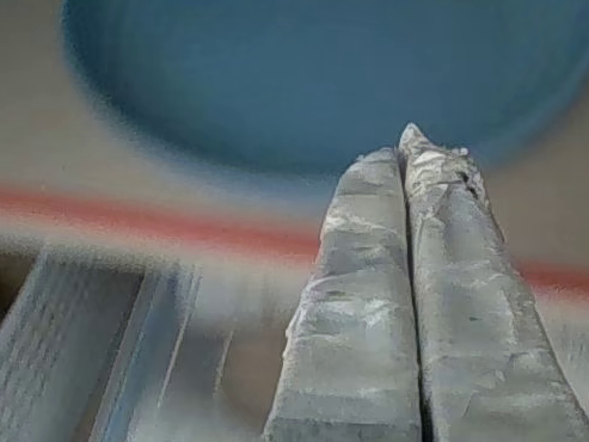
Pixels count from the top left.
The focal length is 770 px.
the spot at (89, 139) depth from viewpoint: 28.9 centimeters
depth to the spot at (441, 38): 29.9 centimeters
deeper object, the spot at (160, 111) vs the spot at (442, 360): the spot at (160, 111)
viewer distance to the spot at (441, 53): 29.5 centimeters
